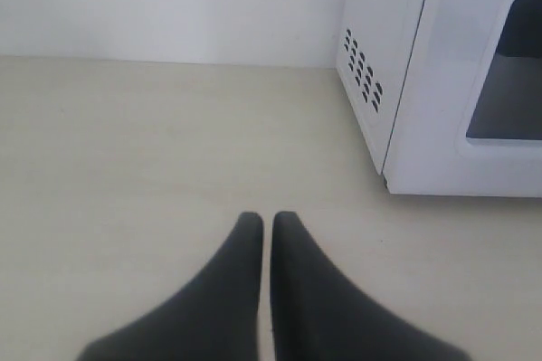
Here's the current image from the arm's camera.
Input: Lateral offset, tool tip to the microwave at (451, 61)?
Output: Roughly 13.2cm to the right for the microwave.
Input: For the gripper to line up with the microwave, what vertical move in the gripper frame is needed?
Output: Jog 0.9cm up.
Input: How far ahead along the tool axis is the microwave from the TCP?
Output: Approximately 23.6cm.
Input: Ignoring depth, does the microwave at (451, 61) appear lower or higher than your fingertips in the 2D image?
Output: The microwave at (451, 61) is higher in the 2D image.
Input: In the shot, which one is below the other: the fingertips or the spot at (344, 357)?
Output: The spot at (344, 357) appears below the fingertips in the shot.
